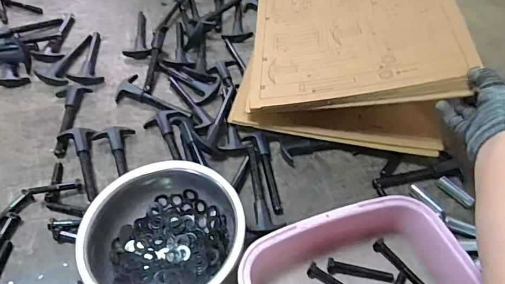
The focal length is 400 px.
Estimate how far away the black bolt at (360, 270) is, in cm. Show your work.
Endpoints: (327, 264), (393, 281)
Actual span ≈ 7.8 cm
Span in the image = √((393 − 327)² + (281 − 264)²) = 68 px
Depth = focal length × actual span ÷ span in the image = 400 × 7.8 ÷ 68 = 45.9 cm
